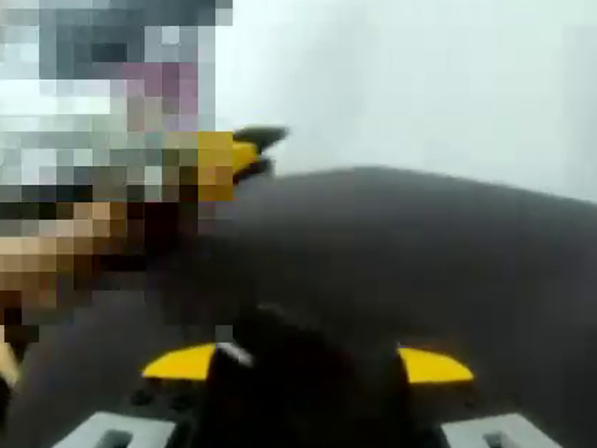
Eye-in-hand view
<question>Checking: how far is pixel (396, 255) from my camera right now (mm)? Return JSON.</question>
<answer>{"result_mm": 255}</answer>
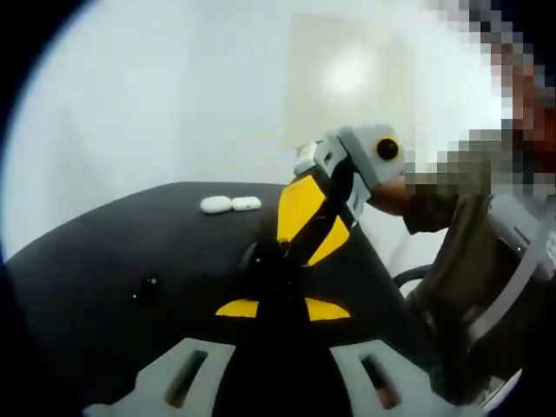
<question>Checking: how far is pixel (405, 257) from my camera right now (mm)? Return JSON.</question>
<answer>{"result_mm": 769}</answer>
